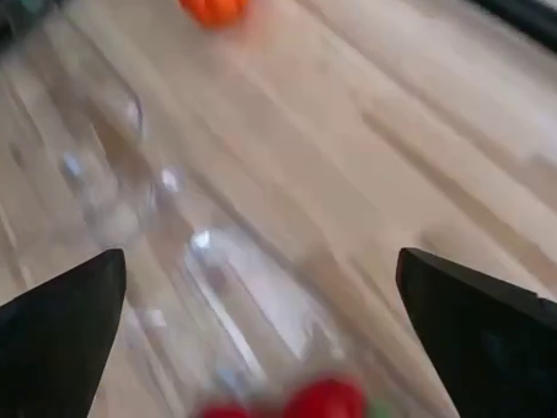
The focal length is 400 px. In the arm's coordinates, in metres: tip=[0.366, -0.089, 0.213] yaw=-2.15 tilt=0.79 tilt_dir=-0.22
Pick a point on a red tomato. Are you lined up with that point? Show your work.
Red tomato: pixel (328, 398)
Spot straight below the gripper: (341, 322)
Offset right in the image ≈ -0.009 m
Offset up in the image ≈ -0.050 m
Image right, in the arm's axes = (cos(yaw), sin(yaw)) = (cos(-2.15), sin(-2.15)) = (-0.547, -0.837)
Image up, in the arm's axes = (-sin(yaw), cos(yaw)) = (0.837, -0.547)
Move = offset right × image right + offset up × image up = -0.009 × (-0.547, -0.837) + (-0.050) × (0.837, -0.547) = (-0.037, 0.035) m
New position = tip + move = (0.366, -0.089) + (-0.037, 0.035) = (0.329, -0.054) m
Length of the move = √((-0.037)² + 0.035²) = 0.051 m
Lined up (within 0.02 m)? 0.051 ≥ 0.02, so no
